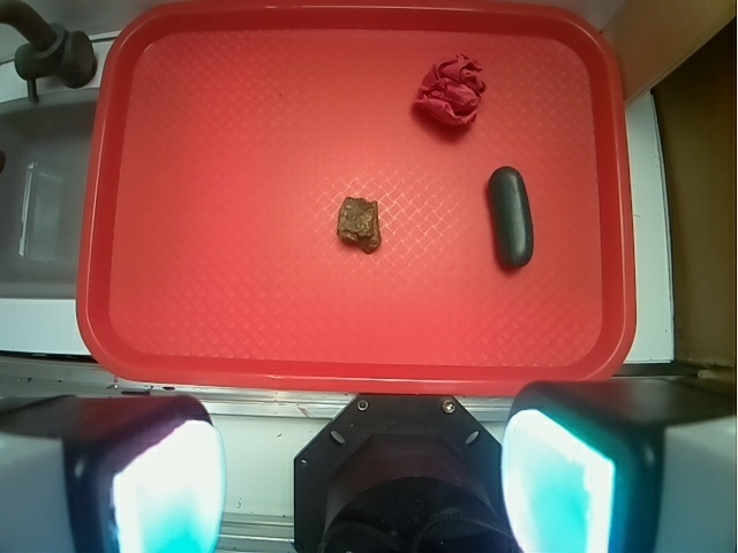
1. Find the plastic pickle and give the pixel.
(511, 217)
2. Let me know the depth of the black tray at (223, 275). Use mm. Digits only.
Not in the image.
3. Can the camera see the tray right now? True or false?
True.
